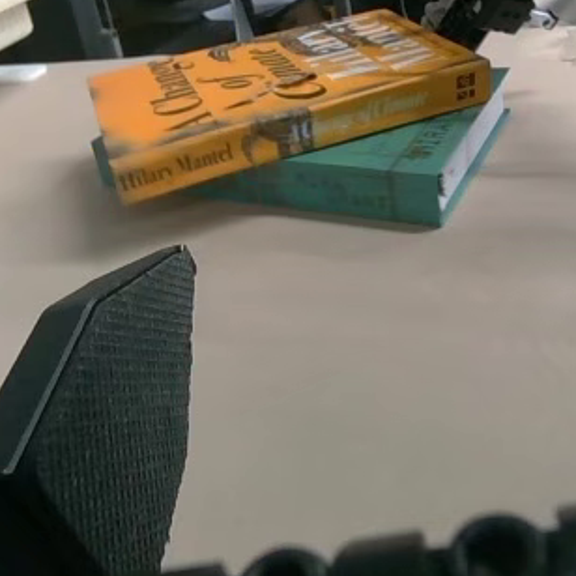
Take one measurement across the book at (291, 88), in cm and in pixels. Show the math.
True span ~ 22.4 cm
Edges: (104, 142), (449, 43)
Span in the image = sqrt((449 - 104)**2 + (142 - 43)**2) = 359 px
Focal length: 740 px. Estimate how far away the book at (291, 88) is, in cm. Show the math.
Distance = focal length * true span / span in the image = 740 * 22.4 / 359 = 46.2 cm
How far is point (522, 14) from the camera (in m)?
0.49
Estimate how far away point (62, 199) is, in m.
0.45
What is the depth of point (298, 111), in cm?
41.3
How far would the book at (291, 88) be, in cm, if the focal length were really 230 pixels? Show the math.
Distance = focal length * true span / span in the image = 230 * 22.4 / 359 = 14.4 cm
